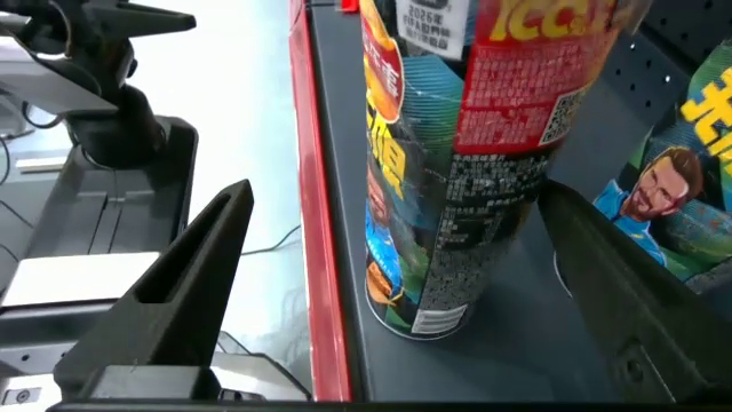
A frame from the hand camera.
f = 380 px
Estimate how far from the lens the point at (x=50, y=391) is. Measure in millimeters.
about 332 millimeters
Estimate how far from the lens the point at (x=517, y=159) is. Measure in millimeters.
about 110 millimeters
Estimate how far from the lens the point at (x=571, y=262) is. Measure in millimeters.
about 106 millimeters
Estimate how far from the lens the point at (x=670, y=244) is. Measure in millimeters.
about 168 millimeters
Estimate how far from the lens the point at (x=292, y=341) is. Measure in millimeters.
about 1096 millimeters
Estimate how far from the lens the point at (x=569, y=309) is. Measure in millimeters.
about 231 millimeters
